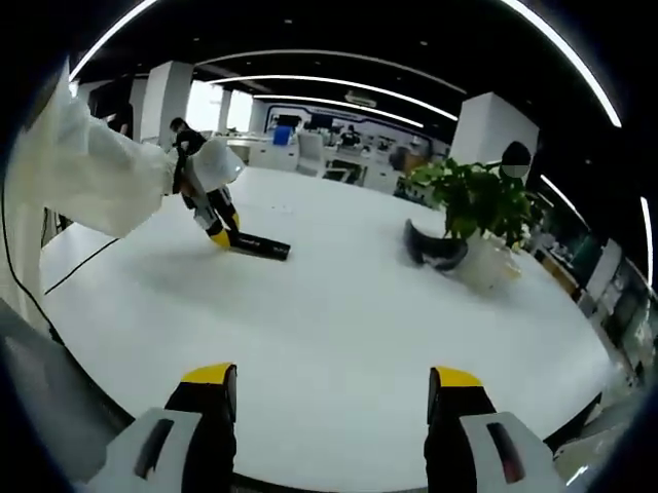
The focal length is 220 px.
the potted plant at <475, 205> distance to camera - 16.1 in
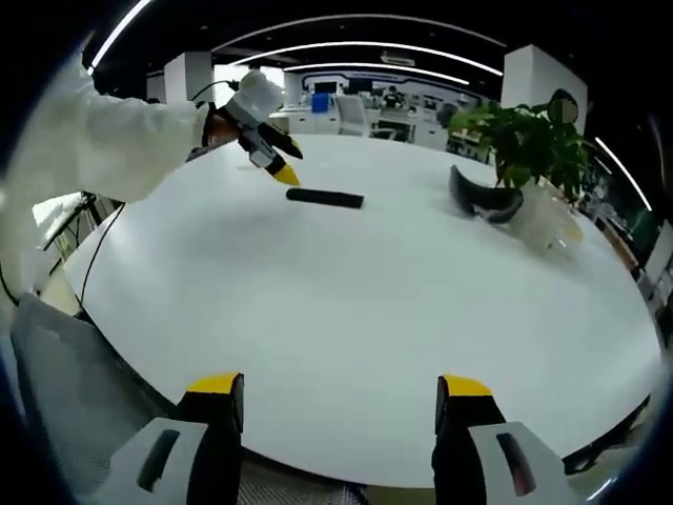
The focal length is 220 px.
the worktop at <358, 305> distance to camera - 9.2 in
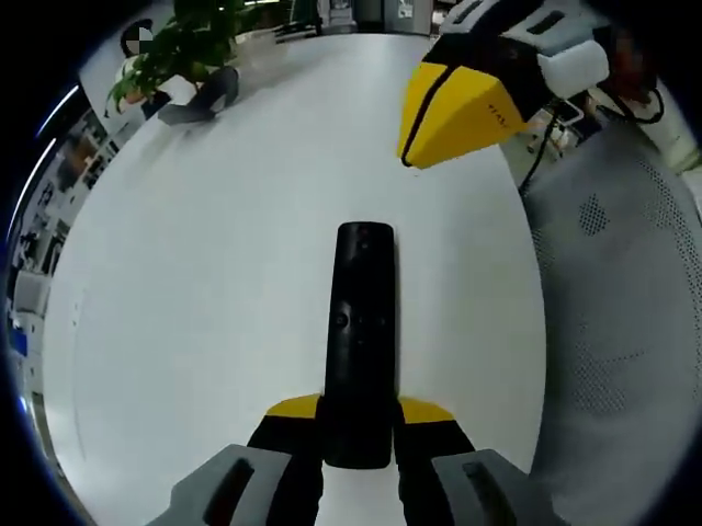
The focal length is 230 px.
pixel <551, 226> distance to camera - 6.1 in
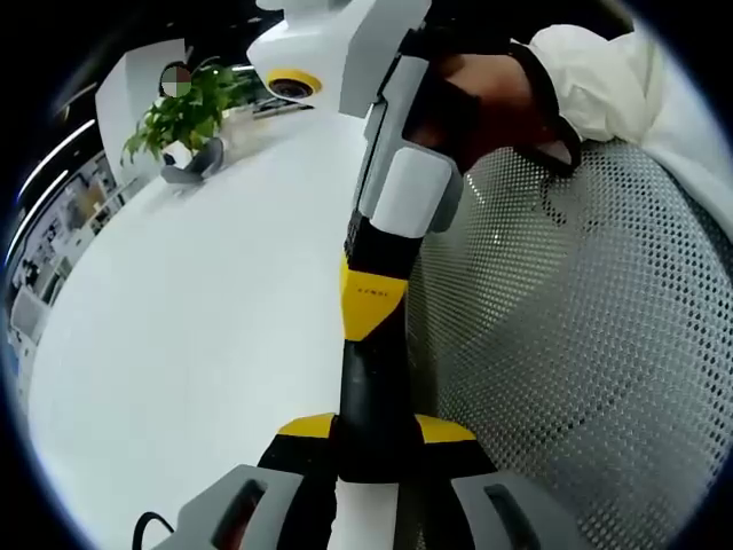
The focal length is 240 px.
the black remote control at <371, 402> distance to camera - 4.0 in
